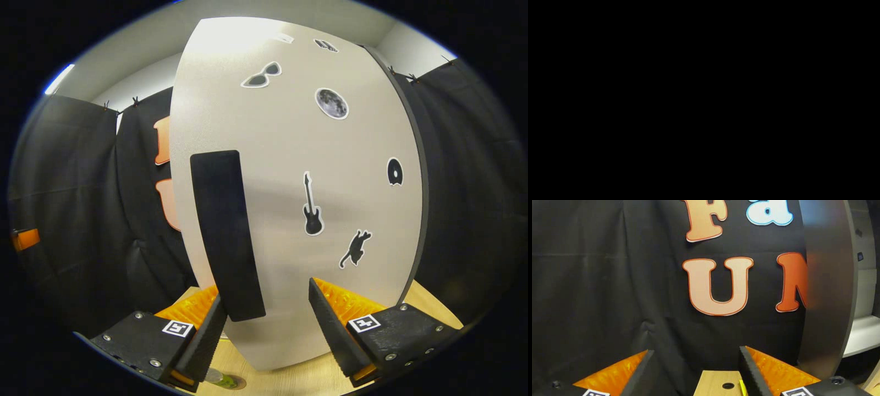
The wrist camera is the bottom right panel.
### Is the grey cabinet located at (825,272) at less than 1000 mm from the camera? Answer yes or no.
Yes.

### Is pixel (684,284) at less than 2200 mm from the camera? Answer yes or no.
Yes.

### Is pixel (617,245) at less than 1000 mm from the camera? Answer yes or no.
Yes.

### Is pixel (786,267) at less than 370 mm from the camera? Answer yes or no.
No.

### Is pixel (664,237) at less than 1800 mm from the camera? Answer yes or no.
Yes.

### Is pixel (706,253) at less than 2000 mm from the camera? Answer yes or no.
Yes.

